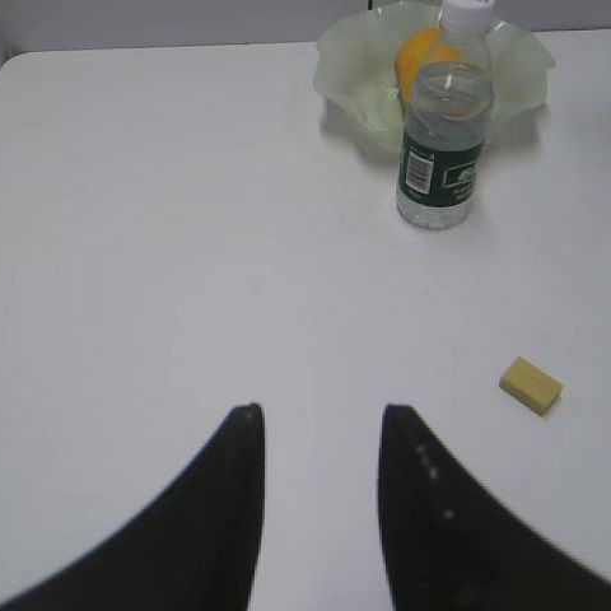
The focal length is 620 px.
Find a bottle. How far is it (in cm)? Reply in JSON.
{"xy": [449, 108], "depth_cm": 41.7}
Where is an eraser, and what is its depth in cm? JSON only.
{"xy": [523, 381], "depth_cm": 39.0}
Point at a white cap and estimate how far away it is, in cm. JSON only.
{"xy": [457, 19], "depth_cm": 38.5}
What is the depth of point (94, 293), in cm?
46.1
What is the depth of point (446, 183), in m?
0.455
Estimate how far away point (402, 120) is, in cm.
58.5
